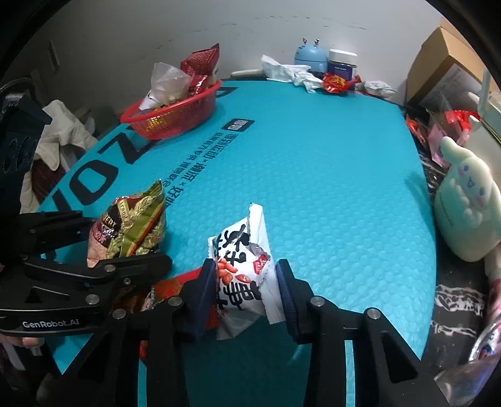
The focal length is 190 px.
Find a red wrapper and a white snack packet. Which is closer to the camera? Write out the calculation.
Red wrapper: pixel (200, 65), depth ≈ 20.1 cm
White snack packet: pixel (247, 286), depth ≈ 9.4 cm
Comparison: 9.4 < 20.1
Closer: white snack packet
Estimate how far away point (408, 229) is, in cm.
11.8
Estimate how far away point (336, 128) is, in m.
0.22
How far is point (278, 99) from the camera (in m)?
0.30
